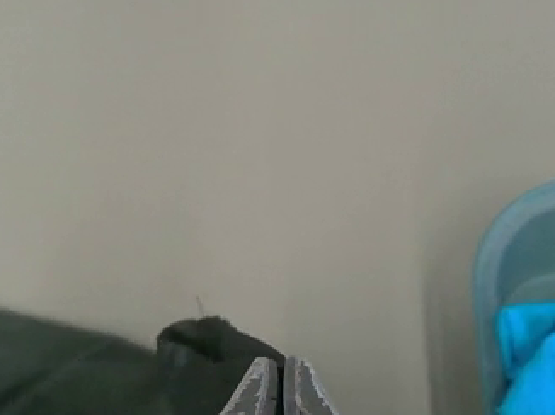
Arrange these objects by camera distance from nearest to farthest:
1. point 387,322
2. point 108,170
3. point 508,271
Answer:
point 508,271, point 387,322, point 108,170

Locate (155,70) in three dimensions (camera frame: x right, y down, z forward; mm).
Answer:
(-102, -114, 577)

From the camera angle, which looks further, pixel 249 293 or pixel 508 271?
pixel 249 293

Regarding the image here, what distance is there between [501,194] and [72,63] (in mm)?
371

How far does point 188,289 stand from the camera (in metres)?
0.488

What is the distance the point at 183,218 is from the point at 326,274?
11.8 centimetres

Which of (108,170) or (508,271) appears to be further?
(108,170)

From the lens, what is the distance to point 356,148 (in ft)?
1.743

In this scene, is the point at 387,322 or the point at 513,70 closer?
the point at 387,322

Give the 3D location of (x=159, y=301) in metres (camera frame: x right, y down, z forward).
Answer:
(-0.086, 0.069, 0.486)

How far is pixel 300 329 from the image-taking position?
1.542 feet

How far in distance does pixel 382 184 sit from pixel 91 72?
0.264 metres

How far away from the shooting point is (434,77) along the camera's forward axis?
556 millimetres

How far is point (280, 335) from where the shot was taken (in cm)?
46.8

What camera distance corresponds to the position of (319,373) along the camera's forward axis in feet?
1.492

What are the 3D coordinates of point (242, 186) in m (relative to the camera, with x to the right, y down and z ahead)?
(-0.027, -0.016, 0.523)

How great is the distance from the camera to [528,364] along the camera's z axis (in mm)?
346

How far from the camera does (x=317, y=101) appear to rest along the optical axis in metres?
0.553

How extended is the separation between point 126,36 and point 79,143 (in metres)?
0.110

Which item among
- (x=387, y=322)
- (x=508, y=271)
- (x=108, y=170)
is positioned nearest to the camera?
(x=508, y=271)

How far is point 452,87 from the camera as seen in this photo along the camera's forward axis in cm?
55.1

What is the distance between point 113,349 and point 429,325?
0.225m

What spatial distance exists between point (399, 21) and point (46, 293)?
364mm
